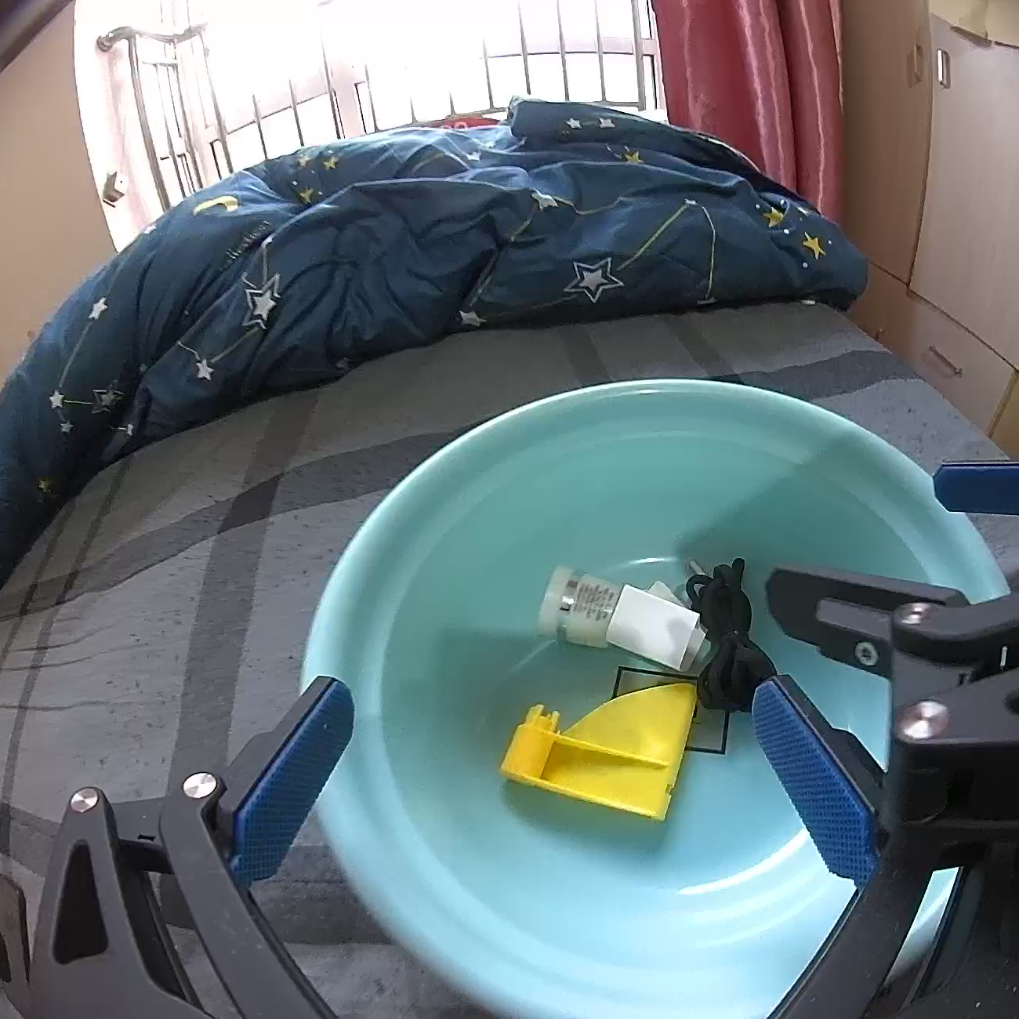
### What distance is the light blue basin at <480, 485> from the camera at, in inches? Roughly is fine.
Estimated at 9 in.

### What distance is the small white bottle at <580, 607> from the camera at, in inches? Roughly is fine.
Estimated at 9 in.

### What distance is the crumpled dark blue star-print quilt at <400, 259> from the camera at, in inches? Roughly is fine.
Estimated at 16 in.

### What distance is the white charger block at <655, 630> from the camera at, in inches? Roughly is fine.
Estimated at 8 in.

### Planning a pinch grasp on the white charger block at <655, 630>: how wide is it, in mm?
I'd estimate 30 mm.

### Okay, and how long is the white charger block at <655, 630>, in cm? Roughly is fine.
I make the white charger block at <655, 630> about 4 cm.

